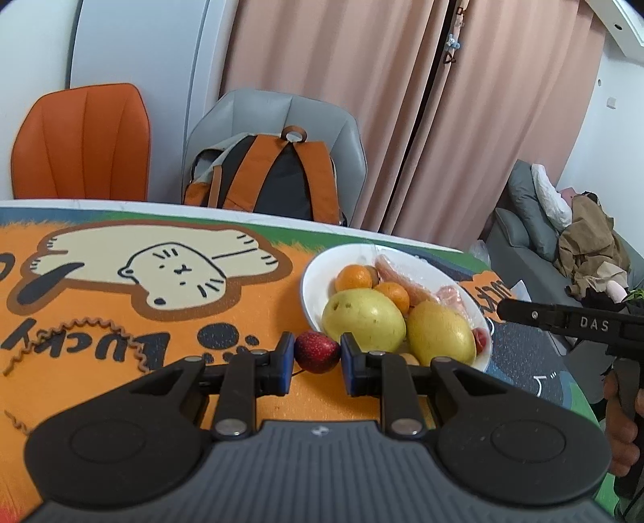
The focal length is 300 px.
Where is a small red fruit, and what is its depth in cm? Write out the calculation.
Pixel: (316, 352)
Endpoints: (310, 372), (322, 333)
Span in the image = √((322 − 310)² + (372 − 333)²) = 41 px
True span ≈ 2.0 cm
Distance = focal length × true span ÷ span in the image = 300 × 2.0 ÷ 41 = 14.6 cm
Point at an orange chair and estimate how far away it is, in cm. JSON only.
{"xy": [81, 141], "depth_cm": 64.6}
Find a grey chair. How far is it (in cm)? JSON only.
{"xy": [282, 117], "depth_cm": 74.9}
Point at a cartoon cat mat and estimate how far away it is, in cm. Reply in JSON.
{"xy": [121, 290], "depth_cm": 25.7}
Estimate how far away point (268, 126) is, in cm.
73.9
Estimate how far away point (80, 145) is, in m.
0.65
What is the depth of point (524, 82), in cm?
125.0
